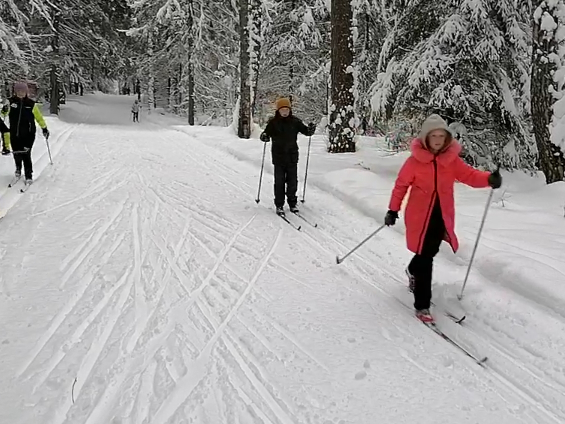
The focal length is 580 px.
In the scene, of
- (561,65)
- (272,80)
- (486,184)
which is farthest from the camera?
(272,80)

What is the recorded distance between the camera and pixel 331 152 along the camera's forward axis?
15.6 meters

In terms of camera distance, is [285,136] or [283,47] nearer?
[285,136]

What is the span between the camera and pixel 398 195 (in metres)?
5.39

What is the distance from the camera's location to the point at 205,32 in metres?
29.2

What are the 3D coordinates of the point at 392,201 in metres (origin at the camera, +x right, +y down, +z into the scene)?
(1.06, -0.10, 5.54)

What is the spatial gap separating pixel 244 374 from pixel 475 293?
101 inches

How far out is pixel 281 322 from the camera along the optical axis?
16.4 feet

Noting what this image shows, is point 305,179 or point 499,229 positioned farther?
point 305,179

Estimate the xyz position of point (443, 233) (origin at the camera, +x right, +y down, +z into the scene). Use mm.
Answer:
(1471, 196, 5210)

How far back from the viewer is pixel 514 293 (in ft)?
17.7

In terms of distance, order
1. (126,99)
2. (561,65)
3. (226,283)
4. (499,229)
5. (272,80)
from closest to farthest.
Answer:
(226,283), (499,229), (561,65), (272,80), (126,99)

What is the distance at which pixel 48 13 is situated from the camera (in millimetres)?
24386

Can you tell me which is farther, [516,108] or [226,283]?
[516,108]

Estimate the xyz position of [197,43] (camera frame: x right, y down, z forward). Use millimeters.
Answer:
(-4032, -8158, 28858)

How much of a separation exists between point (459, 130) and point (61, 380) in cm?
847

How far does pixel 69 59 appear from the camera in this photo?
31307 millimetres

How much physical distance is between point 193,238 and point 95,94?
47.6 meters

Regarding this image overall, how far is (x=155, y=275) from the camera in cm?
627

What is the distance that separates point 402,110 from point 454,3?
7.33 ft

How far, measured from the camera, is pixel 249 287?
5903 millimetres

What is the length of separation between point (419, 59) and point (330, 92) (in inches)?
183

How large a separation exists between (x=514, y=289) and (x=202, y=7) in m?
26.6
